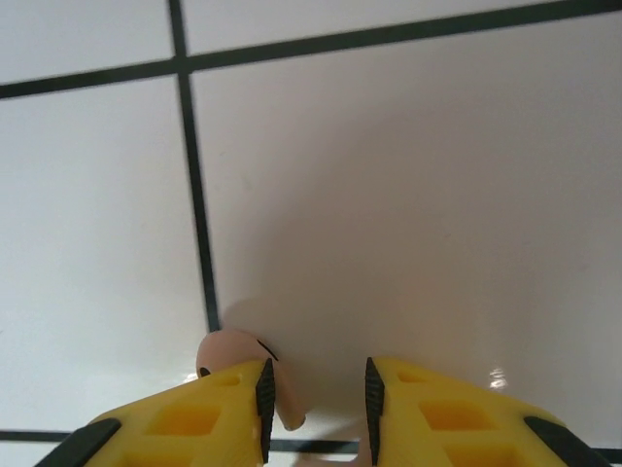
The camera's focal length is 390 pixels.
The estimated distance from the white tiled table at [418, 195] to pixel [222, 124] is 5.0 centimeters.
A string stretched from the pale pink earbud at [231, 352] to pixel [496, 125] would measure 8.2 centimeters.
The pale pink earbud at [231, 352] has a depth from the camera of 9.7 centimeters.
